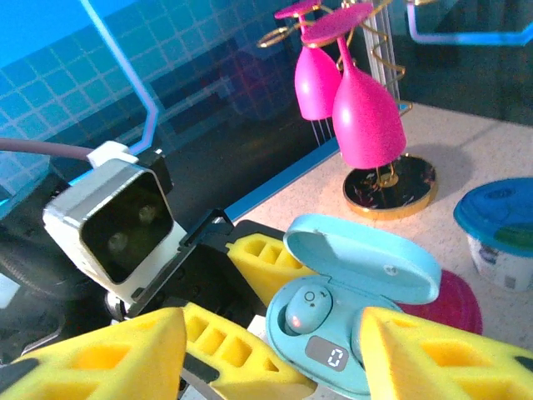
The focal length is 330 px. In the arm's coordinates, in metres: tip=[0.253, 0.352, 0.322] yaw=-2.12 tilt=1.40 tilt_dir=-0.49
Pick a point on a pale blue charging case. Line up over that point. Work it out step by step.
Pale blue charging case: pixel (367, 266)
Where the gripper would land: (311, 385)
Gap right in the picture ≈ 0.031 m
Gap up in the picture ≈ 0.035 m
Picture right, in the arm's axes = (cos(yaw), sin(yaw)) = (cos(-2.12), sin(-2.12)) = (-0.522, -0.853)
Picture up, in the arm's axes = (-sin(yaw), cos(yaw)) = (0.853, -0.522)
Move = gap right × picture right + gap up × picture up = 0.031 × (-0.522, -0.853) + 0.035 × (0.853, -0.522) = (0.014, -0.045) m
New position = tip + move = (0.253, 0.352) + (0.014, -0.045) = (0.267, 0.307) m
Distance to move = √(0.014² + (-0.045)²) = 0.047 m
Lined up before moving (within 0.02 m)? 0.047 ≥ 0.02, so no
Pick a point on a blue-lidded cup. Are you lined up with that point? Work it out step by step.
Blue-lidded cup: pixel (493, 212)
Where the gripper would land: (311, 385)
Gap right in the picture ≈ 0.176 m
Gap up in the picture ≈ 0.213 m
Picture right, in the arm's axes = (cos(yaw), sin(yaw)) = (cos(-2.12), sin(-2.12)) = (-0.522, -0.853)
Picture up, in the arm's axes = (-sin(yaw), cos(yaw)) = (0.853, -0.522)
Move = gap right × picture right + gap up × picture up = 0.176 × (-0.522, -0.853) + 0.213 × (0.853, -0.522) = (0.090, -0.261) m
New position = tip + move = (0.253, 0.352) + (0.090, -0.261) = (0.343, 0.091) m
Distance to move = √(0.090² + (-0.261)²) = 0.276 m
Lined up (within 0.02 m)? 0.276 ≥ 0.02, so no
